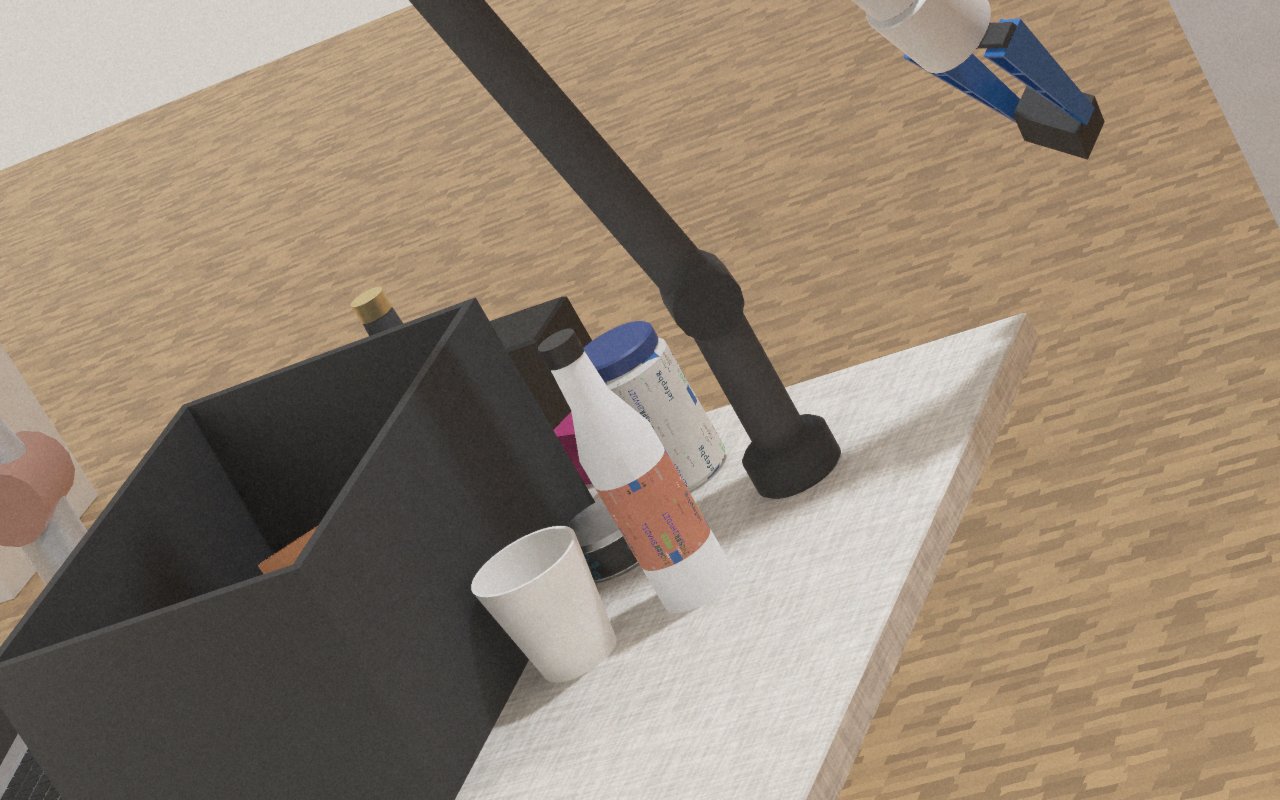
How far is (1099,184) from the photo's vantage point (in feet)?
16.253

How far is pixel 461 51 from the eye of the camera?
2.595 metres

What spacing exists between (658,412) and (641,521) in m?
0.212

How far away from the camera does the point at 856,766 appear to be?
12.603ft

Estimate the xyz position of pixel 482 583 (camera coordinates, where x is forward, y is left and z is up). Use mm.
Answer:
(2654, 119, -139)

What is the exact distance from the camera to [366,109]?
7.323 meters

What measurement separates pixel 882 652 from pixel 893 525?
167 millimetres

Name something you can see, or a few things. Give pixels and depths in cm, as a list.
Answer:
- block [1057, 125]: 267.7 cm
- bottle [638, 483]: 260.0 cm

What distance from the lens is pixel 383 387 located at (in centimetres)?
286.1

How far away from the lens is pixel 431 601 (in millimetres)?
2612

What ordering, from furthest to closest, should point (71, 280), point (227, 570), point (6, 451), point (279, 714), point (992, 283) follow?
point (71, 280) → point (992, 283) → point (6, 451) → point (227, 570) → point (279, 714)

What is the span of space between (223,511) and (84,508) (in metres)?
3.059

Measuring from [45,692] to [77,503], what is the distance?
3353mm

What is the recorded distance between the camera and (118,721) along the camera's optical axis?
2597 mm

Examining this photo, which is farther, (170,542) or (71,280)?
(71,280)

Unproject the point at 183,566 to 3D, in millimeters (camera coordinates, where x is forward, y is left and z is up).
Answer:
(2857, 373, -136)

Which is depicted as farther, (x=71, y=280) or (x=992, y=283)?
(x=71, y=280)

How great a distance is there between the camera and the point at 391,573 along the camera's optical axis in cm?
257.7
